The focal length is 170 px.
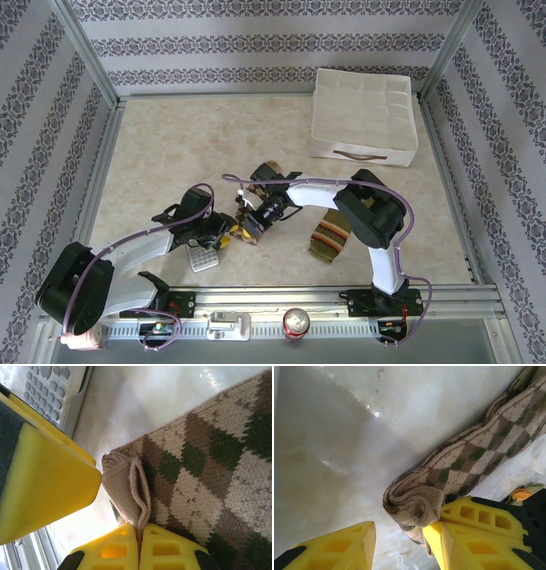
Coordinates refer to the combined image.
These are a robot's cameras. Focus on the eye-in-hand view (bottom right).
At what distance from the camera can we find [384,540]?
140 mm

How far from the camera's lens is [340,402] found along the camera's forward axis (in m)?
0.058

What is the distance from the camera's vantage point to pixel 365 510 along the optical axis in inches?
3.98

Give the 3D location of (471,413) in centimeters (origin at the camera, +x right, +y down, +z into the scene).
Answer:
(4.0, -3.5, 10.4)

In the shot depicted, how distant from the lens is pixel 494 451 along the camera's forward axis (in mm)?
127

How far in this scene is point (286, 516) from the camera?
0.238 ft

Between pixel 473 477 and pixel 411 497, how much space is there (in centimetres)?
6.4

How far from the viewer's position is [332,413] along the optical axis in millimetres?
58

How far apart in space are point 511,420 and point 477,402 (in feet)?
0.111

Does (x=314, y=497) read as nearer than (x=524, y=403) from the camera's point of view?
Yes

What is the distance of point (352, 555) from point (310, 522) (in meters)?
0.037

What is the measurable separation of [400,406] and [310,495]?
5.5 centimetres

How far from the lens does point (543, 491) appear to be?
0.131 m

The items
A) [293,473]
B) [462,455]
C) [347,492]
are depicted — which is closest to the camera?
[293,473]

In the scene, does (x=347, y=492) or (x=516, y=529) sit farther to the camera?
(x=516, y=529)

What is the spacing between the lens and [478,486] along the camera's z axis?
0.194 m

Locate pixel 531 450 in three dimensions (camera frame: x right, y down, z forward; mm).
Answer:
(172, -26, 229)
